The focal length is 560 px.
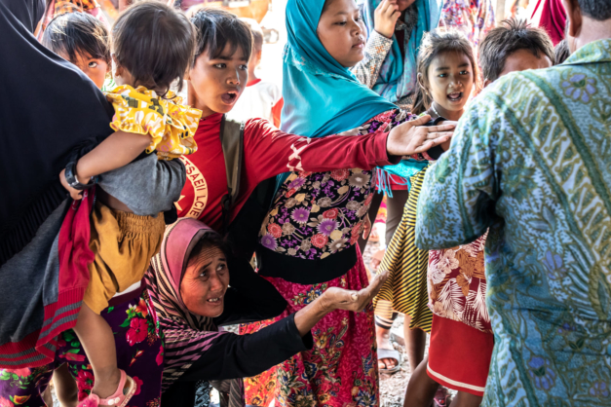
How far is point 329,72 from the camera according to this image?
2070 millimetres

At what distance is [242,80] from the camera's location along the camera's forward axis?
2079 mm

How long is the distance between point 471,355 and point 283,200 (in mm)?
842

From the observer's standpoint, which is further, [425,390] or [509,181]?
[425,390]

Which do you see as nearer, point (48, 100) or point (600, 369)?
point (600, 369)

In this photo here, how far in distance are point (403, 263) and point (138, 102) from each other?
1362 millimetres

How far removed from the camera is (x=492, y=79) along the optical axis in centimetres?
229

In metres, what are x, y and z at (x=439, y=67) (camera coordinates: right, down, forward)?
(0.62, -0.63, 2.59)

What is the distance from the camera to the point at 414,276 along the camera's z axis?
2.31 meters

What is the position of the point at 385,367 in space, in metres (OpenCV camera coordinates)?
(0.43, 0.88, 3.01)

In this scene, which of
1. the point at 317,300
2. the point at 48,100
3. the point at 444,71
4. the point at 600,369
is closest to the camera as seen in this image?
the point at 600,369

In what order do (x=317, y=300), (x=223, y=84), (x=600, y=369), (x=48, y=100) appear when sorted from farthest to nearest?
1. (x=223, y=84)
2. (x=317, y=300)
3. (x=48, y=100)
4. (x=600, y=369)

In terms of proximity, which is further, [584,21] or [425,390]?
[425,390]

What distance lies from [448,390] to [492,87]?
2.06m

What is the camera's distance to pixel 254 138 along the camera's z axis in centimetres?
201

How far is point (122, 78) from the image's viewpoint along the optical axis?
4.99 feet

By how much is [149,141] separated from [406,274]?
1327mm

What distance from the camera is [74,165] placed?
1363mm

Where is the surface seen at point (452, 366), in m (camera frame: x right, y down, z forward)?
(0.50, 0.55, 1.91)

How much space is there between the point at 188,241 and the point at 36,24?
0.80 meters

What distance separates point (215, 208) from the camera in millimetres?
2061

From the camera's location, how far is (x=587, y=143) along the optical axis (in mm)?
1042

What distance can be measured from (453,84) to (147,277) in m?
1.59
